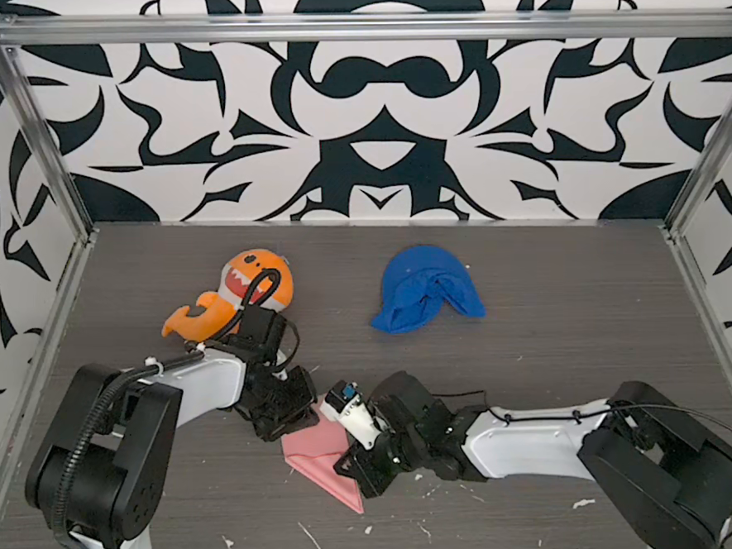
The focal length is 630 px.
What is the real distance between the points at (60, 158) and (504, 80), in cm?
80.8
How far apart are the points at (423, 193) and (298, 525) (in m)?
0.668
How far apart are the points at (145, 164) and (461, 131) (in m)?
0.592
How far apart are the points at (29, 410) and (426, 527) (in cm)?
67.8
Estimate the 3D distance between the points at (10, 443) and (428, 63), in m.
0.914
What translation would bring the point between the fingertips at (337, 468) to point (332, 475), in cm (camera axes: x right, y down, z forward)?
-0.6, 0.7, -0.8
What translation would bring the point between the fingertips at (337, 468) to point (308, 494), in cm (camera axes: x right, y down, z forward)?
-4.1, 3.4, -1.0
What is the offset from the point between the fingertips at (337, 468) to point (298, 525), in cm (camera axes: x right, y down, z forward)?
-5.3, 6.8, -3.9
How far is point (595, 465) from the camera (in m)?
0.507
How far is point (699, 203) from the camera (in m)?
1.214
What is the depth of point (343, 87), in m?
1.064
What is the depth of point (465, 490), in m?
0.903
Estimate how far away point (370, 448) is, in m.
0.830
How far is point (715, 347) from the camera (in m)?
1.095
